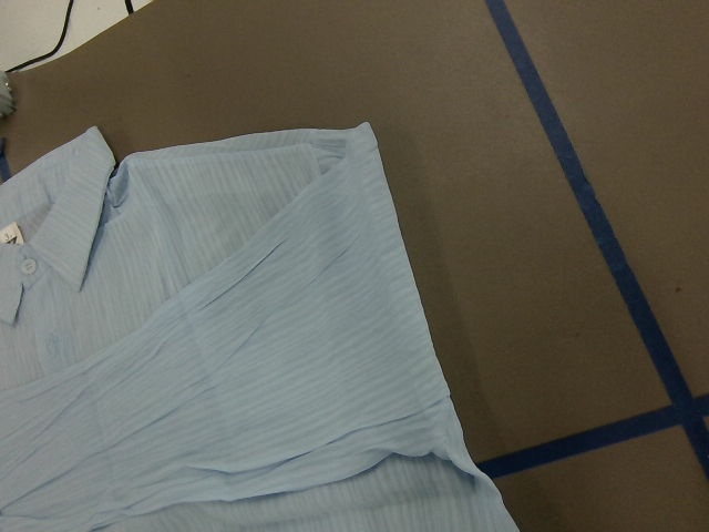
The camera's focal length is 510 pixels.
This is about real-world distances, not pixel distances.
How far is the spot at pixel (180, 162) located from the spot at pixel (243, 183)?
58 mm
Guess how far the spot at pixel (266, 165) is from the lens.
351 mm
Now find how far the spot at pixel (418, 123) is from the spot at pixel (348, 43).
80 mm
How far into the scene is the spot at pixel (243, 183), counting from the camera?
354 mm
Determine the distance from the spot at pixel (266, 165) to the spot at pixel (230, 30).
115 mm
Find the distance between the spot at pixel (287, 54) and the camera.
362 mm
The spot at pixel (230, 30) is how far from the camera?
382 mm
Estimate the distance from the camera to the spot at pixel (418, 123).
324 mm
